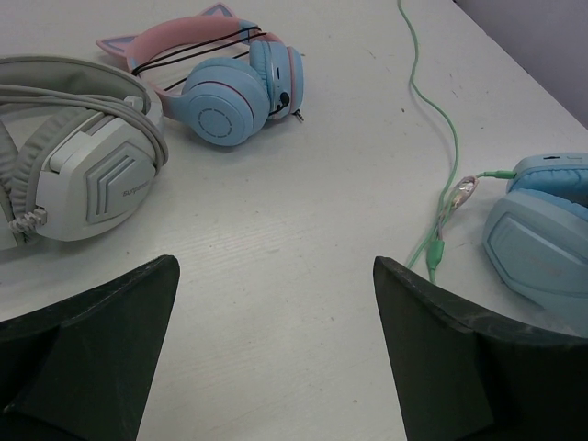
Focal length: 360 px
If you packed items into a bag while scanning the picture left to right, would the headband seen at (217, 22) go in after the headphones seen at (83, 174)?
a: yes
b: no
a

If the picture were mirrored horizontally, on which side of the blue padded cup seen at (227, 109) would the headphones seen at (83, 174) show up, right or left?
a: right
b: left
a

When handing tools across in bottom-to-top image order, which of the headband seen at (217, 22) or the blue padded cup seen at (227, 109) passes over first?
a: the blue padded cup
b: the headband
a

